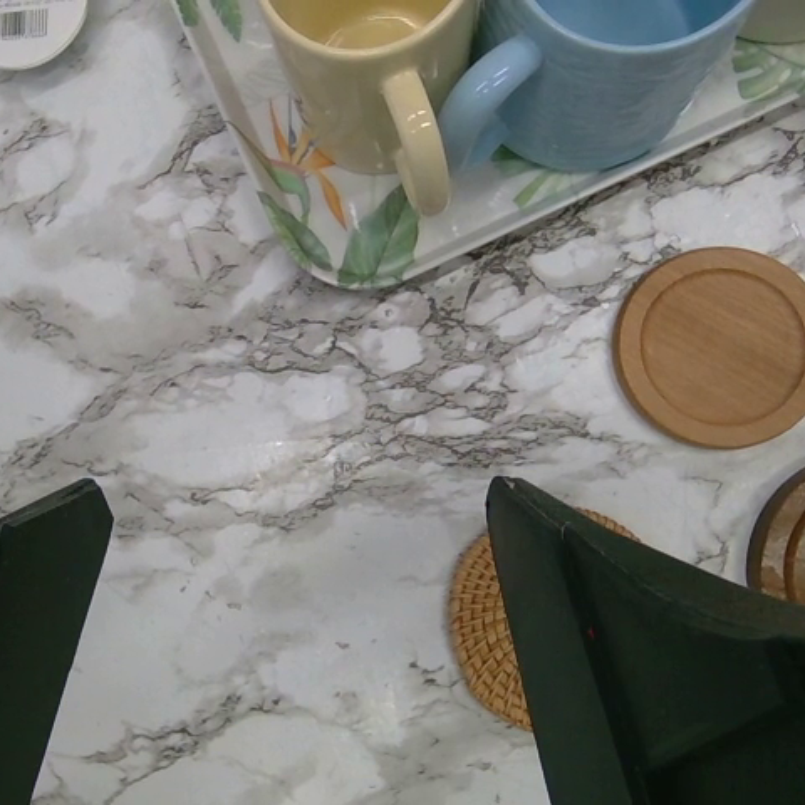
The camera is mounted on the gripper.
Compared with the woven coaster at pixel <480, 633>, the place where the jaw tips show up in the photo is higher.
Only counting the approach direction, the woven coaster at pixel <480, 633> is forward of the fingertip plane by 2.9 centimeters.
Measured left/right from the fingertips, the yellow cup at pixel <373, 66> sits 2.4 centimeters to the right.
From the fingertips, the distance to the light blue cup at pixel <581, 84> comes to 19.2 centimeters.
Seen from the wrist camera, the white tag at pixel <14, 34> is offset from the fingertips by 14.9 centimeters to the left.
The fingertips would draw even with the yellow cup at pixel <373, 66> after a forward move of 15.5 centimeters.
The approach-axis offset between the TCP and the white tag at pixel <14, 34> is 27.6 centimeters.
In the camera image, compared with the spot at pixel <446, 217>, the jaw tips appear lower.
